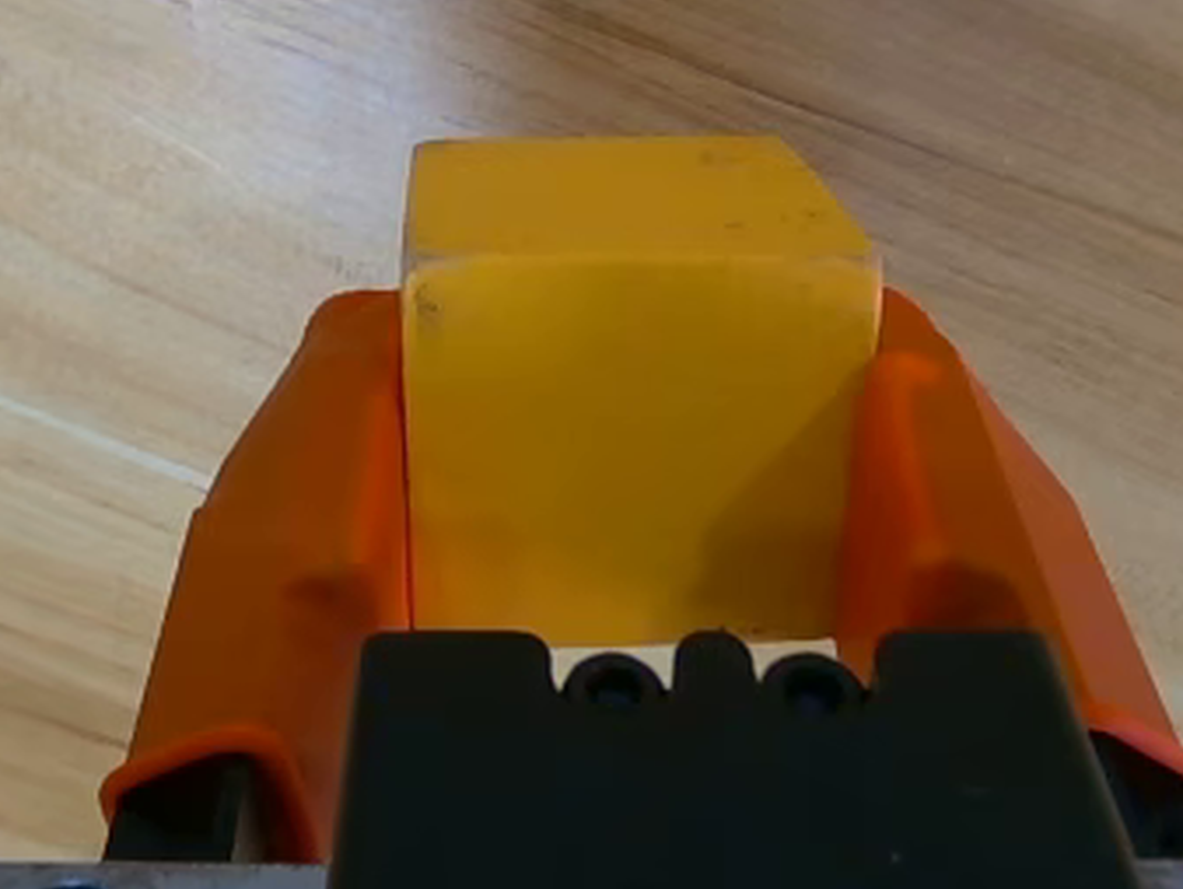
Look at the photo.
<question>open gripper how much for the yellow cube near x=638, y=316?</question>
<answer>41 millimetres</answer>
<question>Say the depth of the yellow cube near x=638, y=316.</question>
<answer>121 millimetres</answer>
